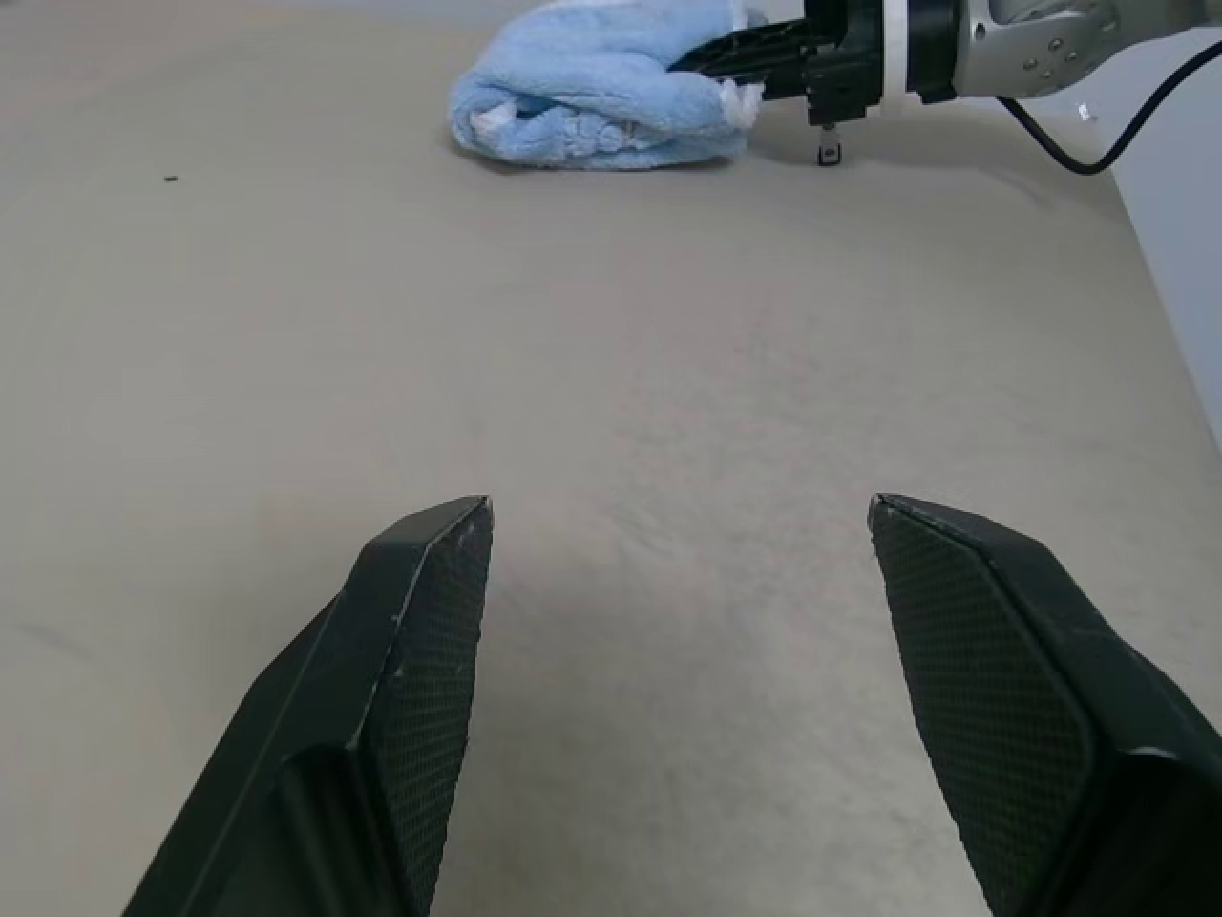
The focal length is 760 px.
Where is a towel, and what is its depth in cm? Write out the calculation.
Position in the image: (569, 90)
Edges: (457, 85), (736, 85)
Size in the image = 736 − 457 = 279 px
Actual size ≈ 12.4 cm
Distance from the camera = focal length × actual size / size in the image = 760 × 12.4 / 279 = 33.8 cm
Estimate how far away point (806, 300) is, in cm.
28.5
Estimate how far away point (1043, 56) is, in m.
0.32
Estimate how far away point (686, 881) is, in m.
0.14
